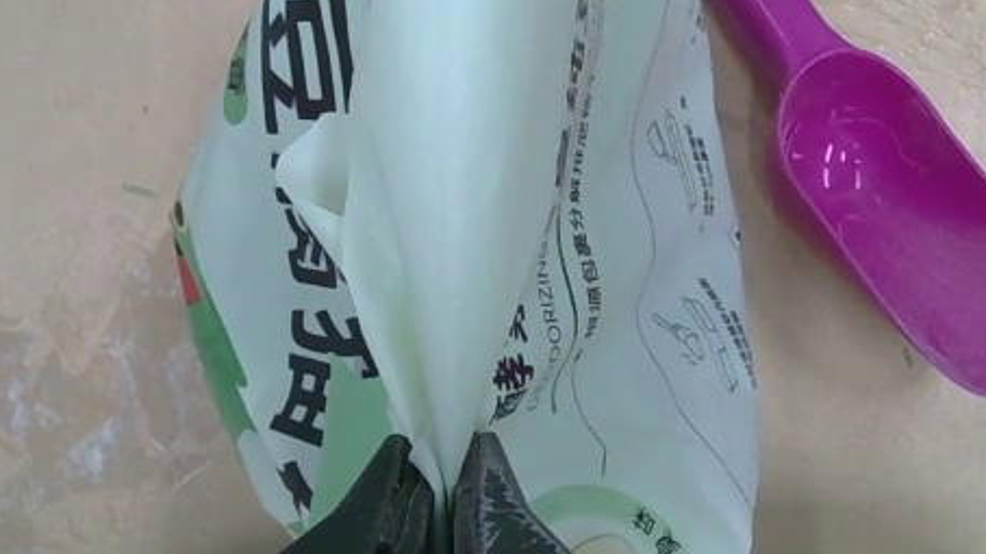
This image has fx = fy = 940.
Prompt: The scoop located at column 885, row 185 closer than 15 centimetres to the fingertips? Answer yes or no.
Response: No.

